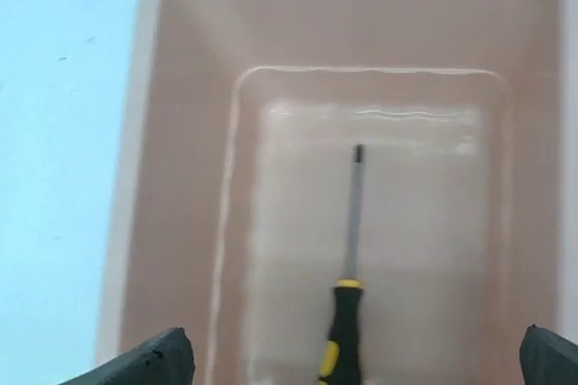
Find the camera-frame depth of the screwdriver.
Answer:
Approx. 377 millimeters
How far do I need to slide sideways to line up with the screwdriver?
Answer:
14 millimeters left
